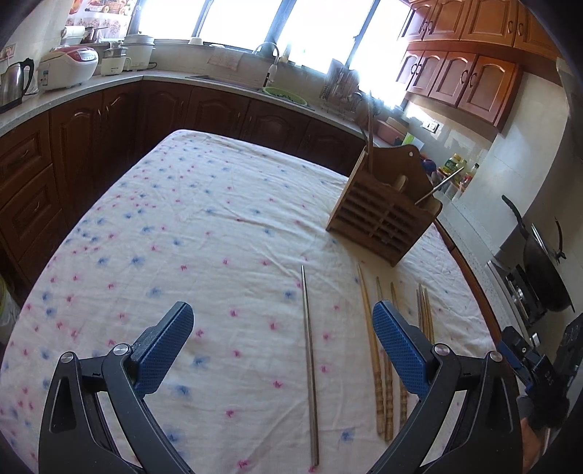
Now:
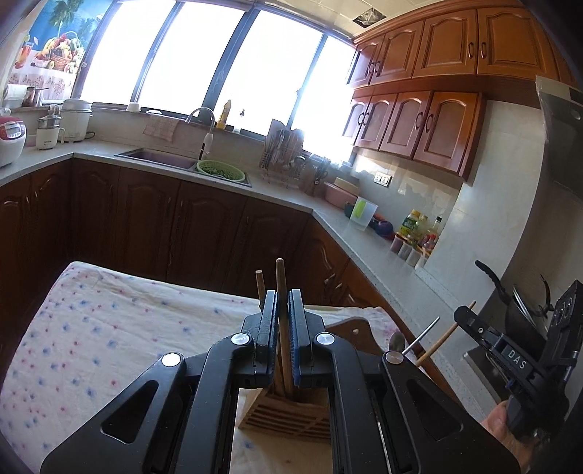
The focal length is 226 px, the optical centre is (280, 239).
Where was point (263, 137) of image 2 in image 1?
[323, 73]
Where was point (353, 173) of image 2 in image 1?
[403, 117]
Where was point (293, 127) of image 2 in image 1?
[351, 67]
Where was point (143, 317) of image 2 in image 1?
[249, 160]
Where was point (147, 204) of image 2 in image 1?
[217, 118]
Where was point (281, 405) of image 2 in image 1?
[370, 180]
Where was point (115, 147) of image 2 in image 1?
[180, 73]
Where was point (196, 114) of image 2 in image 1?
[259, 49]
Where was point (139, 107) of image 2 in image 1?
[202, 41]
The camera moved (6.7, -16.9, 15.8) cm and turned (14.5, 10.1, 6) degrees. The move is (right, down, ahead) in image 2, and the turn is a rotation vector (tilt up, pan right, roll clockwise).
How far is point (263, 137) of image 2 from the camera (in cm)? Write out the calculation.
Match in image 1: (323, 73)
Lens distortion: too large to triangulate
Estimated depth ≈ 162.8 cm
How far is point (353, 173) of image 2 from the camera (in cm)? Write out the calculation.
Match in image 1: (403, 117)
Lens distortion: too large to triangulate
Estimated depth ≈ 188.1 cm
